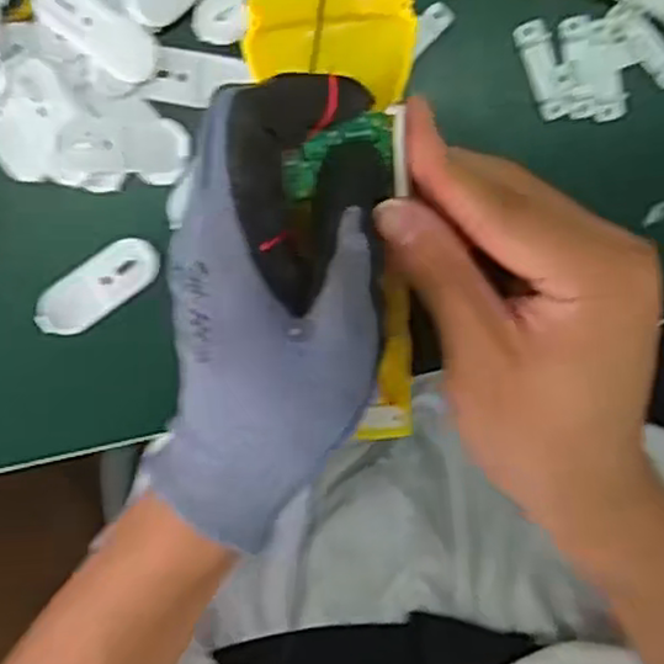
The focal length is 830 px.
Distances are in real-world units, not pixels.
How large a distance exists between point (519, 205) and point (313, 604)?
9.52 inches

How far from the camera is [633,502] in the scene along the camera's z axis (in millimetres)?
284

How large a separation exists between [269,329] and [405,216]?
5.5 cm

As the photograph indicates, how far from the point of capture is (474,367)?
0.883 feet

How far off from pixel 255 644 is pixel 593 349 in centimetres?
24.5

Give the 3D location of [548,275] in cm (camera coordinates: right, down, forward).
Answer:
(6.4, -1.8, 25.4)

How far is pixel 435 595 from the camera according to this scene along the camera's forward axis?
1.326 feet

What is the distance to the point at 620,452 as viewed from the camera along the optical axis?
276 mm

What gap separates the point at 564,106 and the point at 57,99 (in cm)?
18.9

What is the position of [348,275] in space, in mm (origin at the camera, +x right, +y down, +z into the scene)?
(4, -17, 249)

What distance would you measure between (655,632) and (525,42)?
0.23 m

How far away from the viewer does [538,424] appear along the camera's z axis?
10.63 inches

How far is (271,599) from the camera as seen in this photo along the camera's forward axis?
1.384ft

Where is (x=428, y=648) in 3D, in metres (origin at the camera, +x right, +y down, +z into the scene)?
(0.042, 0.142, 0.390)

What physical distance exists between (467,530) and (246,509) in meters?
0.17

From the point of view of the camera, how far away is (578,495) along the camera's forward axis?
28.0 cm

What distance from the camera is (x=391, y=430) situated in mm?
323

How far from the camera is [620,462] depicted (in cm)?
27.7
